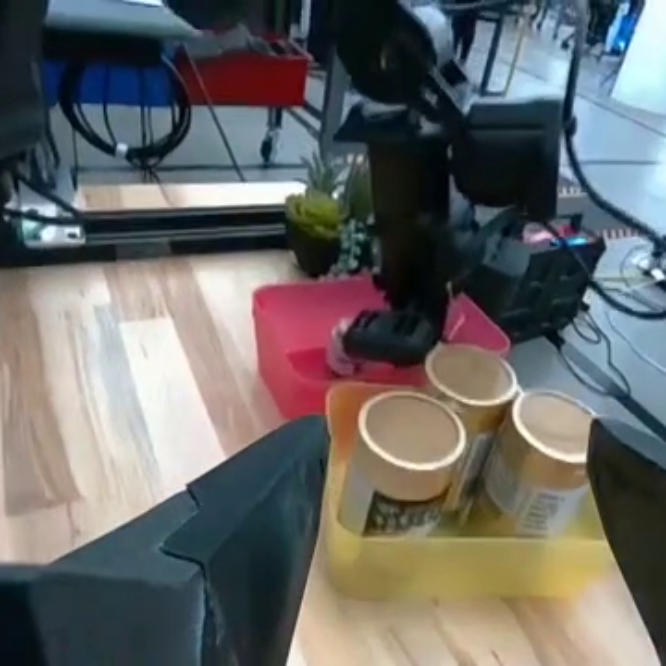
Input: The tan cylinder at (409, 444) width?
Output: about 5.3 centimetres
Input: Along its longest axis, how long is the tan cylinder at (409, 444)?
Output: about 7.8 centimetres
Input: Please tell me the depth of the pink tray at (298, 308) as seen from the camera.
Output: about 51.1 centimetres
